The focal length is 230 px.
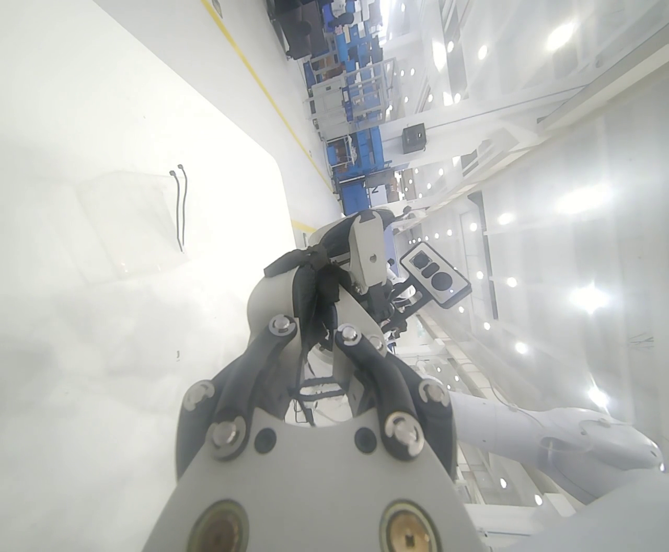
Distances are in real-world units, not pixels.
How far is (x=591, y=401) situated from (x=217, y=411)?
6.059 m

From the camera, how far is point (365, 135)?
202.78 inches

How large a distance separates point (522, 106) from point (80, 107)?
607.3 cm

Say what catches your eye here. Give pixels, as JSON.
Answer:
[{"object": "clear plastic sheet", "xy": [120, 225]}]

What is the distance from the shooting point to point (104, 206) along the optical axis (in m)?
0.224

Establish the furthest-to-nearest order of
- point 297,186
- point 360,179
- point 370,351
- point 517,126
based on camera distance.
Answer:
point 360,179 → point 517,126 → point 297,186 → point 370,351

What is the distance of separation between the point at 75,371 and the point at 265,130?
2840mm

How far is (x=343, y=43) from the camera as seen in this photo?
428.8cm

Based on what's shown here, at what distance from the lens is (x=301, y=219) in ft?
10.396

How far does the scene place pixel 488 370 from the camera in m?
5.454

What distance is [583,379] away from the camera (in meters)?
3.832

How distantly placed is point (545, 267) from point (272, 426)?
5.868m

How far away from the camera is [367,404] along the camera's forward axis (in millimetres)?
77

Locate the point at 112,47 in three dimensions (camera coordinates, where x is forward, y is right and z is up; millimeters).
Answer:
(258, -232, 252)

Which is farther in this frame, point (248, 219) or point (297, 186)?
point (297, 186)

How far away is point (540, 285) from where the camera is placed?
438.4 centimetres

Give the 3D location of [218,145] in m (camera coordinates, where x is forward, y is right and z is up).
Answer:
(0.427, -0.190, 0.237)

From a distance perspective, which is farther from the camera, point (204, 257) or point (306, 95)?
point (306, 95)
